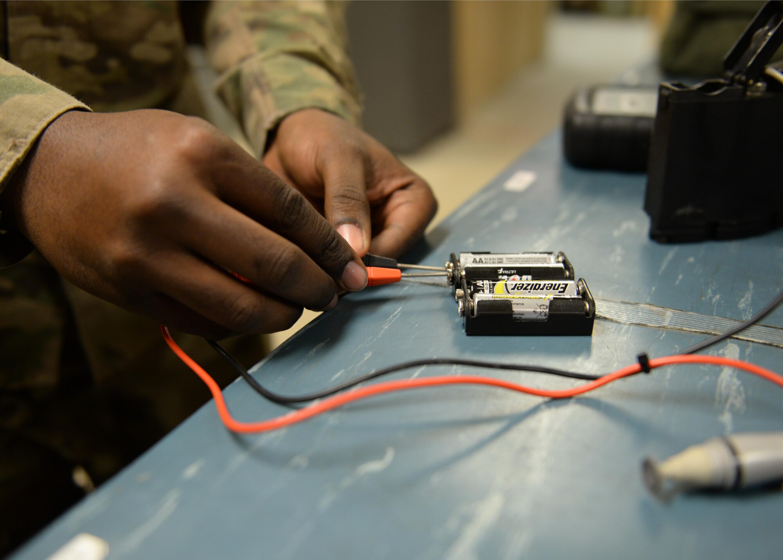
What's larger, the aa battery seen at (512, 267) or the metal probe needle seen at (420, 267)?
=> The aa battery
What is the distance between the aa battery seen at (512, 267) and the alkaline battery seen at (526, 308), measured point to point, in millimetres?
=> Approximately 35 mm
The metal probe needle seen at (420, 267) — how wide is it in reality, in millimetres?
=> Approximately 2 mm
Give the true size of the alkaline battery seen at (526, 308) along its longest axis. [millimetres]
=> Approximately 53 mm
